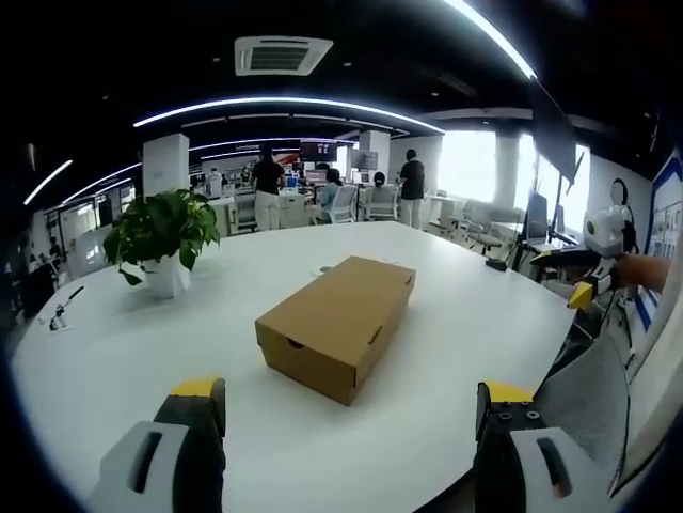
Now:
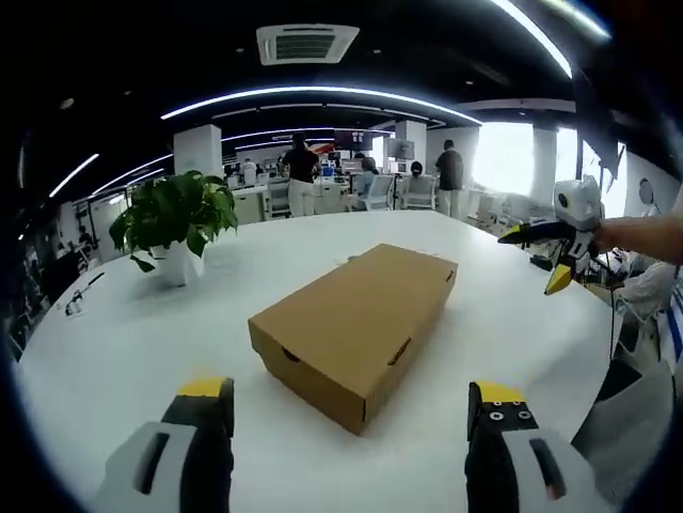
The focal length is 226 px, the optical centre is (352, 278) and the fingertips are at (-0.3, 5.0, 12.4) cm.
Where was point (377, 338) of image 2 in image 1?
[357, 327]
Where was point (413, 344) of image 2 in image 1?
[384, 332]
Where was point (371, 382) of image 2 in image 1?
[360, 355]
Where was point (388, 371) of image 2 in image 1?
[369, 348]
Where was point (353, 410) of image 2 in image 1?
[345, 381]
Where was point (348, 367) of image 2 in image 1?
[340, 347]
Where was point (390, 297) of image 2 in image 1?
[363, 299]
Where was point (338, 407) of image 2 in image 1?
[331, 382]
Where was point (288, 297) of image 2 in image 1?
[283, 303]
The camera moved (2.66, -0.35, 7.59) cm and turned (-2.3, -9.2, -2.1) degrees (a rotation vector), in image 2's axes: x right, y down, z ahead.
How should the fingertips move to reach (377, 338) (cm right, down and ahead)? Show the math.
Match in image 1: (357, 327)
Lens distortion: small
Corrected for the turn = (357, 327) rotated by (2.3, 9.2, 2.1) degrees = (392, 319)
Shift in y = 319 - 338 = -19 px
Pixels from centre = 319 - 278 = 41 px
Depth = (focal length * move down - pixels from centre * move ahead) / shift = (226 * (-0.35) - 41 * 7.59) / (-19) = (-79.1 - 311.19) / (-19) = -390.29 / (-19) = 20.5 cm
Right of the camera ~ 2.3 cm
Down from the camera ~ 5.6 cm
From the fingertips = (right, down, depth) - fingertips = (2.3, 5.6, 20.5) - (-0.3, 5.0, 12.4) = (2.6, 0.6, 8.1) cm
Would closing now pinch that exact spot? no
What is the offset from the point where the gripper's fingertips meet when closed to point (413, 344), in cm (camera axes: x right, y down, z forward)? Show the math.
Match in image 1: (384, 332)
Lens distortion: too large to triangulate
Depth ~ 22.4 cm
Right of the camera ~ 6.4 cm
Down from the camera ~ 6.9 cm
From the fingertips = (right, down, depth) - fingertips = (6.4, 6.9, 22.4) - (-0.3, 5.0, 12.4) = (6.7, 1.9, 10.0) cm
Would closing now pinch that exact spot? no
